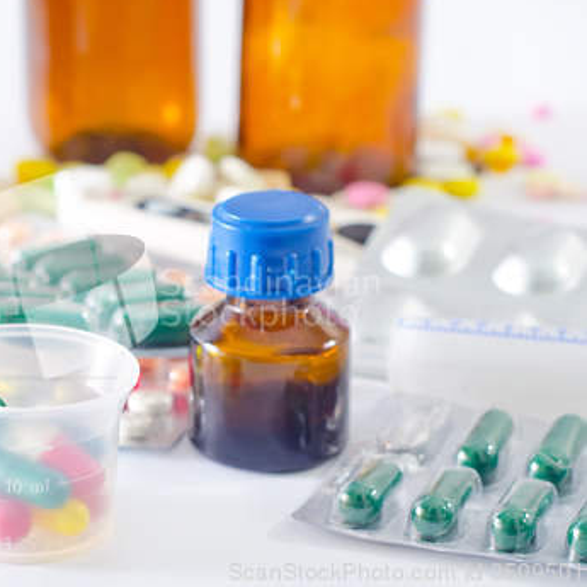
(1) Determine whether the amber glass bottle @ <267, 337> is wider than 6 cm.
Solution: No.
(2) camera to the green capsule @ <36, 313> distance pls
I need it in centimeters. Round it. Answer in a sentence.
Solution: The distance from the camera to the green capsule @ <36, 313> is 33 cm.
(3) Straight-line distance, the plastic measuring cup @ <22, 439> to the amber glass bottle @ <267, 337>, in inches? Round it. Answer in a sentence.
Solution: The plastic measuring cup @ <22, 439> and the amber glass bottle @ <267, 337> sit about 2 in from each other.
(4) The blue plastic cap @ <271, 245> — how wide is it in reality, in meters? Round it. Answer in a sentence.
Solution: To fit around the blue plastic cap @ <271, 245>, the fingers should spread 0.02 m.
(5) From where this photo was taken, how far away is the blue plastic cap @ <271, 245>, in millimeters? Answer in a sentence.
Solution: From the lens, the blue plastic cap @ <271, 245> is about 284 mm away.
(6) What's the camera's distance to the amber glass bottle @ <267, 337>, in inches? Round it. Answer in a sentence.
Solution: The distance from the camera to the amber glass bottle @ <267, 337> is 12 in.
